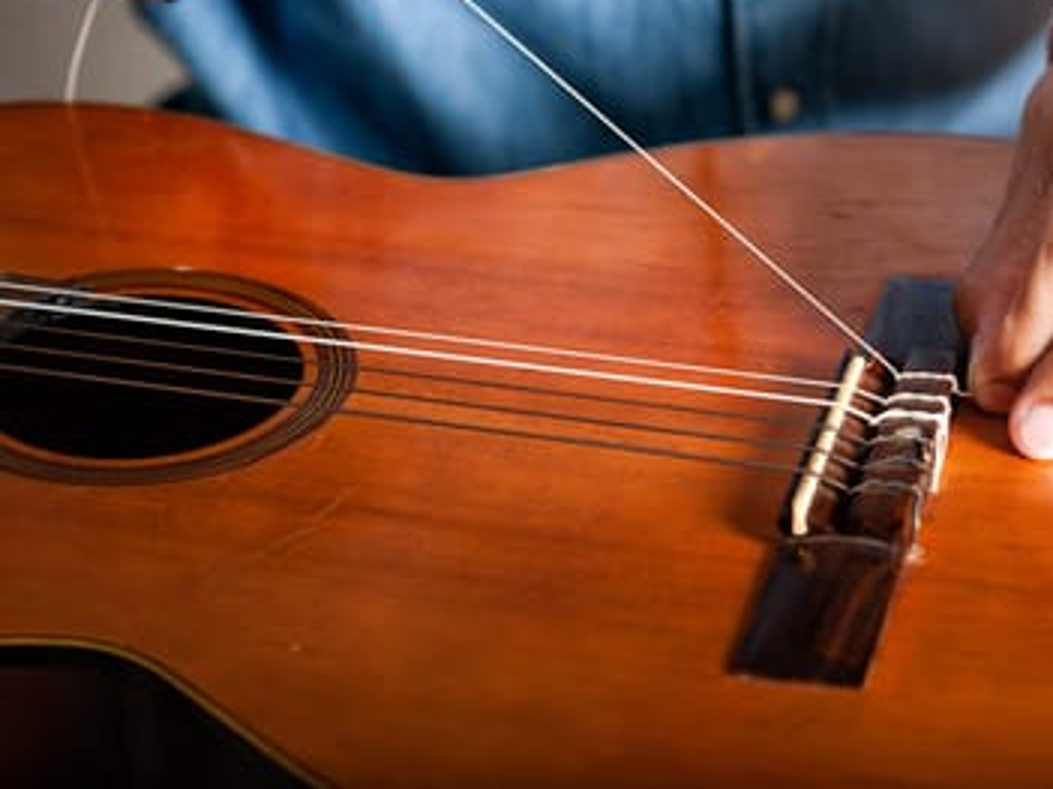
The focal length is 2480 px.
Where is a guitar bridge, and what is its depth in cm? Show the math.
Location: (859, 499)
Edges: (793, 679), (937, 280)
Size in pixels = sqrt((937 - 793)^2 + (679 - 280)^2) = 424 px
Physical size: about 14.5 cm
Depth = focal length * physical size / size in pixels = 2480 * 14.5 / 424 = 84.8 cm
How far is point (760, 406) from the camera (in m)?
0.91
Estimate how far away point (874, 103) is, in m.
1.27
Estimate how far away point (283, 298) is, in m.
0.98
